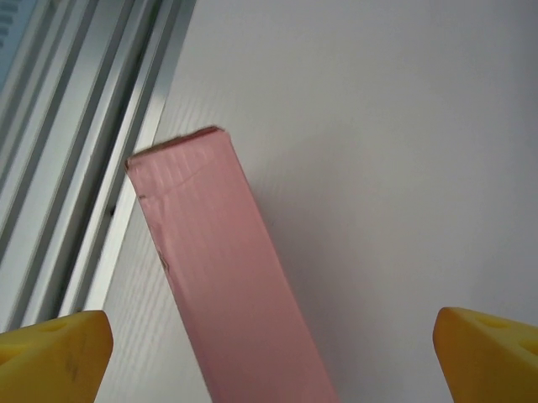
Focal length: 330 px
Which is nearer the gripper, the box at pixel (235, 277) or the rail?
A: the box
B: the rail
A
